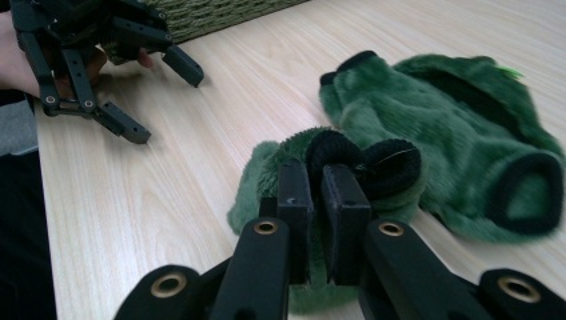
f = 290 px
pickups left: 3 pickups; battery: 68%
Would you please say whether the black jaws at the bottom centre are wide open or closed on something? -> Closed on something
How far away from the viewer does the point at (470,136) sit, in mm? -> Estimated at 184 millimeters.
Which is nearest the camera out of the garment seen at (461,140) and the point at (449,63)? -> That's the garment seen at (461,140).
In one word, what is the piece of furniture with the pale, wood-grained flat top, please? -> Table
Measured from the camera, is the point at (522,98) farther than the point at (419,256)? Yes or no? -> Yes.
Where along the depth axis is the point at (90,191), counting from the camera, in mm? -> About 227 millimeters.
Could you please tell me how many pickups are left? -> 3 pickups
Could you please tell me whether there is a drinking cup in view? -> No, there isn't.
